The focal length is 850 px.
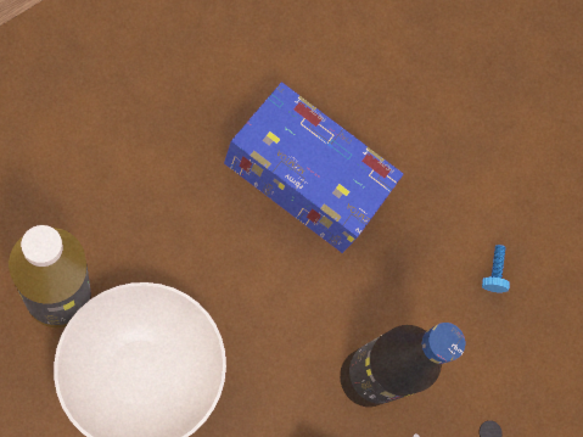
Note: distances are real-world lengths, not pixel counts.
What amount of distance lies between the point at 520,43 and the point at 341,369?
469 millimetres

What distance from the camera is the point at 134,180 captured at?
89.9 centimetres

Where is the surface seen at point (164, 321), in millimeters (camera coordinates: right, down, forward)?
(-125, 102, 847)

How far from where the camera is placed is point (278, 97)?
0.886 metres

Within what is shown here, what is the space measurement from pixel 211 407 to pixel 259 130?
0.914 ft

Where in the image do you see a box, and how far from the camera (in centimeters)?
(312, 167), 87.0 centimeters

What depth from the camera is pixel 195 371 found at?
33.01 inches

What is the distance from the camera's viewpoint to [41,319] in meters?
0.808

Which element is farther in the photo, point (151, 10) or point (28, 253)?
point (151, 10)

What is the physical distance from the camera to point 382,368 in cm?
74.2

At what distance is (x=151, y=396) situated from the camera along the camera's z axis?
0.834 meters

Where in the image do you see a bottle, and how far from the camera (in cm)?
(50, 274), 69.1 cm

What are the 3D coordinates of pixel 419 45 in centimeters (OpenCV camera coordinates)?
(15.3, -20.8, 101.5)

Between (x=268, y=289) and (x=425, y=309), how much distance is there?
172 millimetres

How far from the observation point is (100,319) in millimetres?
825

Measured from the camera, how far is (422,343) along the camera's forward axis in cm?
67.8

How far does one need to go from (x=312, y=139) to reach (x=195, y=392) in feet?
0.916

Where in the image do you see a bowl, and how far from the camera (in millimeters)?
(139, 368), 839 millimeters
